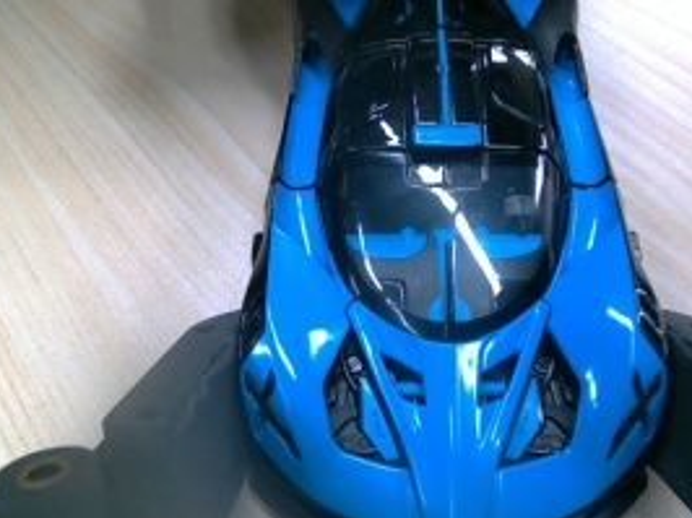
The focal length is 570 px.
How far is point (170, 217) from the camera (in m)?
0.132
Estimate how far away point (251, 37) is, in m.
0.165
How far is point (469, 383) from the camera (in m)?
0.072
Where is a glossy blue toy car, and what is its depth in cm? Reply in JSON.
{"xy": [453, 347], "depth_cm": 7.4}
